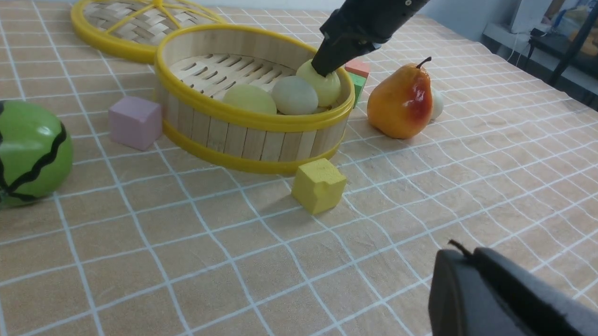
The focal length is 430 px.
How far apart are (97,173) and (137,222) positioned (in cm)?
6.9

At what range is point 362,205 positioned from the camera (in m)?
0.430

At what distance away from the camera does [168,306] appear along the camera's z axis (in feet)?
0.938

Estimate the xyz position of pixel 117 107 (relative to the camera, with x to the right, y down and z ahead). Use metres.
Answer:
(-0.167, -0.056, 0.397)

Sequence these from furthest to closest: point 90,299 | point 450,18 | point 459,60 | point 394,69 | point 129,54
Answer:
point 450,18
point 459,60
point 394,69
point 129,54
point 90,299

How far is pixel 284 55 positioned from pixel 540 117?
494mm

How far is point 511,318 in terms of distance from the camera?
0.282 feet

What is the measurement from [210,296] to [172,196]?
10.8cm

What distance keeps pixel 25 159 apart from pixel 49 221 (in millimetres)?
55

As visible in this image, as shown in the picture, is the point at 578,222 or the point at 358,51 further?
the point at 578,222

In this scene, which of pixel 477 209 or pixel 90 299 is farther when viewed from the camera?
pixel 477 209

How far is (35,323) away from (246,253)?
0.146 m

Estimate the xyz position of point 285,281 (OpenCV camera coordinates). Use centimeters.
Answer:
(-1.1, 8.7, 32.7)

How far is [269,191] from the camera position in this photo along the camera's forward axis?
1.345 ft

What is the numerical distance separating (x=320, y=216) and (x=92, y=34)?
0.389 m

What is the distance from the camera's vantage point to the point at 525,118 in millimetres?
749

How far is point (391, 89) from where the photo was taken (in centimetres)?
52.7

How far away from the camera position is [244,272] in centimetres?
32.5

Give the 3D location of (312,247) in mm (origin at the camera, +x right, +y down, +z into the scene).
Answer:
(11, 68, 363)

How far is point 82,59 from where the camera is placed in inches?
20.77

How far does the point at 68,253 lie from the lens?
30.0 centimetres

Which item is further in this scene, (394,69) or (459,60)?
(459,60)

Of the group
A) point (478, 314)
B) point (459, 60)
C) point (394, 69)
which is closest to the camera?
point (478, 314)
